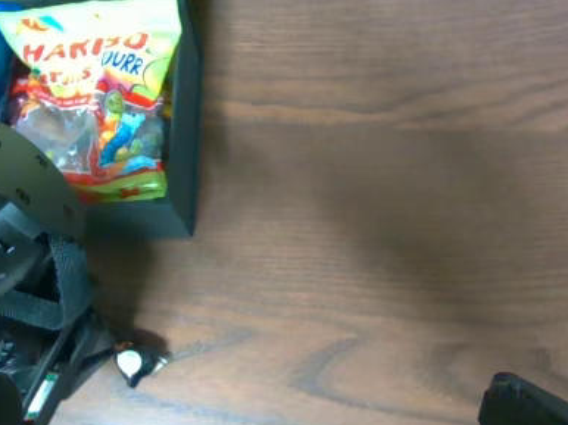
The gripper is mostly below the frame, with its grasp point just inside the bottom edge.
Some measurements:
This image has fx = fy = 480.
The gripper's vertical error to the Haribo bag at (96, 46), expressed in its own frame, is 5.4 cm up.
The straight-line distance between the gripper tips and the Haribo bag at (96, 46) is 33.3 cm.
